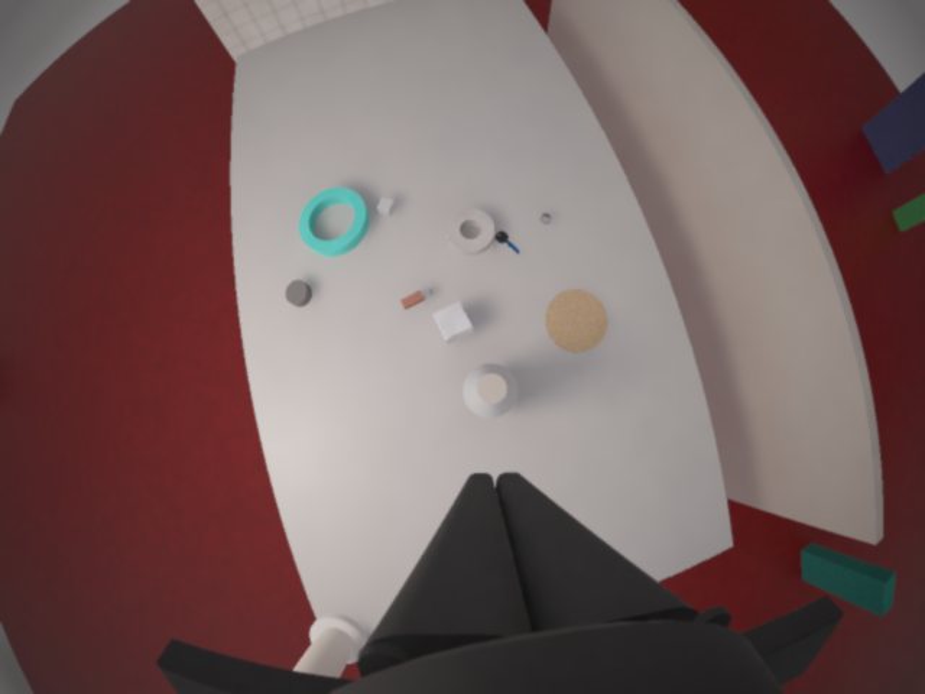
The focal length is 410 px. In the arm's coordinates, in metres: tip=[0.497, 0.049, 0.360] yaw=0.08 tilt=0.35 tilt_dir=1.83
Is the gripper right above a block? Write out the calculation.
Block: at (453, 323)
Going straight down, the gripper lands at: (482, 422)
Error right in the image ≈ -0.038 m
Error up in the image ≈ 0.131 m
Image right, in the arm's axes = (cos(yaw), sin(yaw)) = (cos(0.08), sin(0.08)) = (0.997, 0.080)
Image up, in the arm's axes = (-sin(yaw), cos(yaw)) = (-0.080, 0.997)
Move = error right * image right + error up * image up = -0.038 * (0.997, 0.080) + 0.131 * (-0.080, 0.997) = (-0.048, 0.128) m
New position = tip + move = (0.497, 0.049) + (-0.048, 0.128) = (0.449, 0.177) m
Length of the move = sqrt((-0.048)^2 + 0.128^2) = 0.137 m
Lined up (within 0.02 m)? 0.137 >= 0.02, so no
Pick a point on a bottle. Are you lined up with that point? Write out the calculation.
Bottle: at (490, 391)
Going straight down, the gripper lands at: (482, 422)
Error right in the image ≈ 0.007 m
Error up in the image ≈ 0.038 m
Image right, in the arm's axes = (cos(yaw), sin(yaw)) = (cos(0.08), sin(0.08)) = (0.997, 0.080)
Image up, in the arm's axes = (-sin(yaw), cos(yaw)) = (-0.080, 0.997)
Move = error right * image right + error up * image up = 0.007 * (0.997, 0.080) + 0.038 * (-0.080, 0.997) = (0.004, 0.038) m
New position = tip + move = (0.497, 0.049) + (0.004, 0.038) = (0.501, 0.087) m
Length of the move = sqrt(0.004^2 + 0.038^2) = 0.038 m
Lined up (within 0.02 m)? 0.038 >= 0.02, so no
